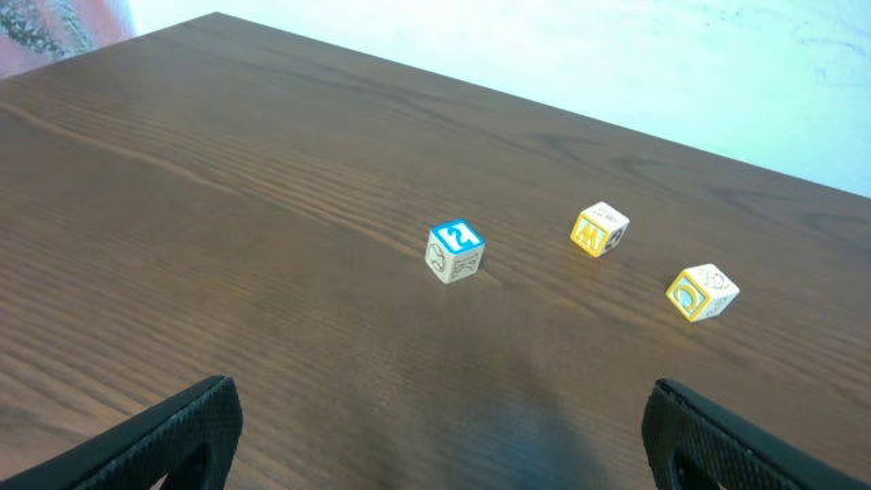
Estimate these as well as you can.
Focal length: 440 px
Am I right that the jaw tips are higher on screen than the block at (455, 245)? No.
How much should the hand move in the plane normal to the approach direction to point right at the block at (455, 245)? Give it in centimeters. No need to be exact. 1 cm right / 6 cm down.
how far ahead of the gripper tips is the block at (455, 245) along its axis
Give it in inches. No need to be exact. About 8 in.
